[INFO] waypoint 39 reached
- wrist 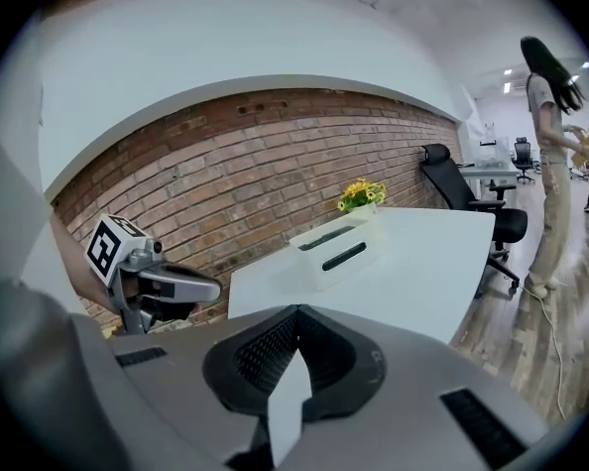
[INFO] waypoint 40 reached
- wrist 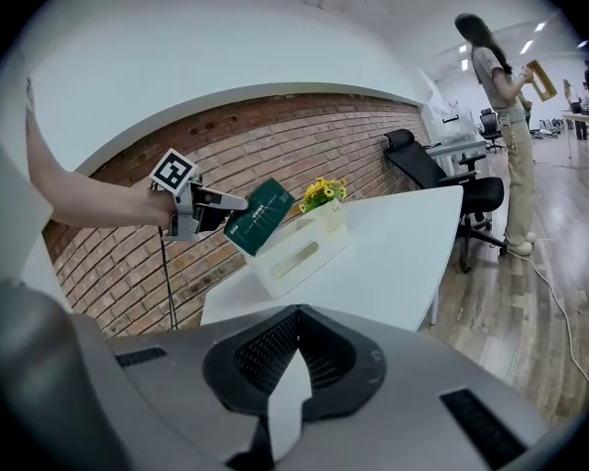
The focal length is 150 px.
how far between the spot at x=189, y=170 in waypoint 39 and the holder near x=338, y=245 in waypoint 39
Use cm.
approximately 59.5 cm
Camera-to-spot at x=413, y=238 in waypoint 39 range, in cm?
approximately 35.9 cm
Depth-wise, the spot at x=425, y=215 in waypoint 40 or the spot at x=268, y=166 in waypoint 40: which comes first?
the spot at x=425, y=215 in waypoint 40
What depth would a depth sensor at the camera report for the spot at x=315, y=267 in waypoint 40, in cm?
approximately 33.2 cm
